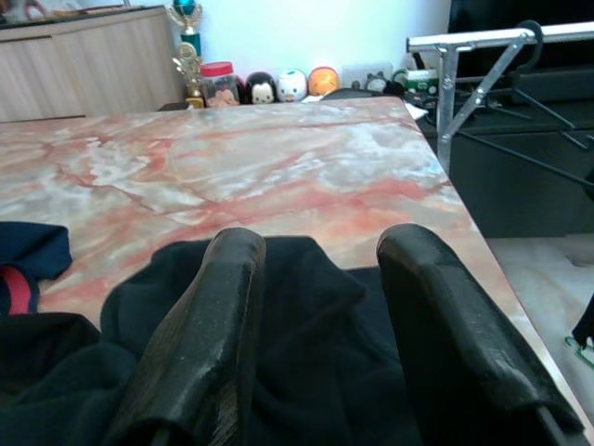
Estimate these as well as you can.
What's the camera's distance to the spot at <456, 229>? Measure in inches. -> About 12.3 inches.
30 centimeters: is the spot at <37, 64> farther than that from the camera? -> Yes
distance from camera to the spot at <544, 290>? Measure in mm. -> It's about 1156 millimeters away.
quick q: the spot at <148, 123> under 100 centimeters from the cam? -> Yes
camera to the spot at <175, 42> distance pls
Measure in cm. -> 115.2 centimeters, roughly.
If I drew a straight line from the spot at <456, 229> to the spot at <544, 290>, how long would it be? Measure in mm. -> About 1072 millimeters, straight-line.
